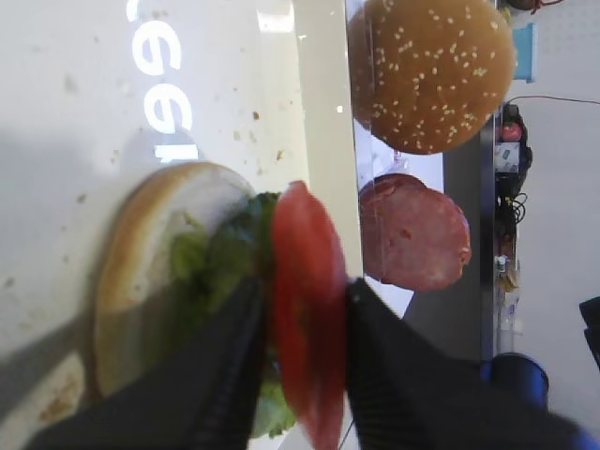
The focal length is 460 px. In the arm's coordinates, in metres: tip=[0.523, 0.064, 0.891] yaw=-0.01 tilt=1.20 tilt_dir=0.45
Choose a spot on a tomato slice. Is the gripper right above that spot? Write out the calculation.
Tomato slice: at (311, 278)
Where the gripper would land: (148, 298)
Offset right in the image ≈ -0.015 m (as if seen from straight overhead; perspective puts the point's pixel right of the landing spot)
Offset up in the image ≈ 0.009 m
Image right, in the arm's axes = (cos(yaw), sin(yaw)) = (cos(-0.01), sin(-0.01)) = (1.000, -0.010)
Image up, in the arm's axes = (-sin(yaw), cos(yaw)) = (0.010, 1.000)
Move = offset right · image right + offset up · image up = -0.015 · (1.000, -0.010) + 0.009 · (0.010, 1.000) = (-0.015, 0.009) m
Goal = tip + move = (0.523, 0.064) + (-0.015, 0.009) = (0.508, 0.073) m
Length of the move = √((-0.015)² + 0.009²) = 0.017 m
Lined up (within 0.02 m)? 0.017 < 0.02, so yes
